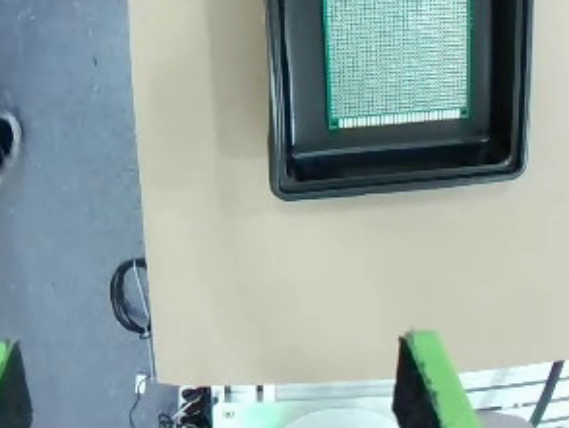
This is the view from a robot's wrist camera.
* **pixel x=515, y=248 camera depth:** 42.7 centimetres
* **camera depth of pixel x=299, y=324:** 43.9 centimetres
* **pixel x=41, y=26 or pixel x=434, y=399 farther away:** pixel x=41, y=26
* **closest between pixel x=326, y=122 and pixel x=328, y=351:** pixel x=326, y=122
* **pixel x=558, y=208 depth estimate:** 41.7 centimetres
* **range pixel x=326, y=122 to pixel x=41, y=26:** 96.2 centimetres
